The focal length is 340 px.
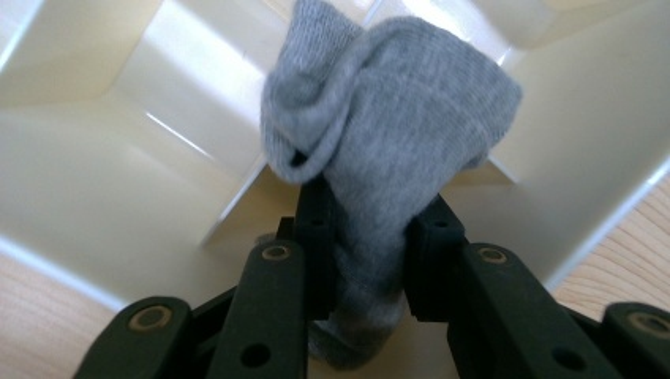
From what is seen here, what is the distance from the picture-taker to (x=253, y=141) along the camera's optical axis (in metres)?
0.132

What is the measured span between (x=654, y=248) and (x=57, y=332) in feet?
0.908

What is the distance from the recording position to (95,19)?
0.094 meters

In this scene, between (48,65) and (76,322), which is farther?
(76,322)

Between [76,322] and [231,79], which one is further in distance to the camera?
[76,322]

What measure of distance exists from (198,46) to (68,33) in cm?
3.9

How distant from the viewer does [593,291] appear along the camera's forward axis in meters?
0.167

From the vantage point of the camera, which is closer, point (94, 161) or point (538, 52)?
point (94, 161)

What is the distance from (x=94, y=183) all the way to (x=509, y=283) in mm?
97

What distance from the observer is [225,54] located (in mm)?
122

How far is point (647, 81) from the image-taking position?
7.9cm

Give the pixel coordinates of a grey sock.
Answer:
(380, 158)

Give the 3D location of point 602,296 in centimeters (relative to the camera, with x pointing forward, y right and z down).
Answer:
(16.8, 13.3, 5.3)

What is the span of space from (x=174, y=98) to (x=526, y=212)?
0.395ft

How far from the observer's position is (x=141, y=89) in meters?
0.123

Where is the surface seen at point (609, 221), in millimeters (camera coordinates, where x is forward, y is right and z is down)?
(67, 54, 6)

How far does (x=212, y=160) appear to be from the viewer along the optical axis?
13.2 centimetres

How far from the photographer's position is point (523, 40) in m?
0.130
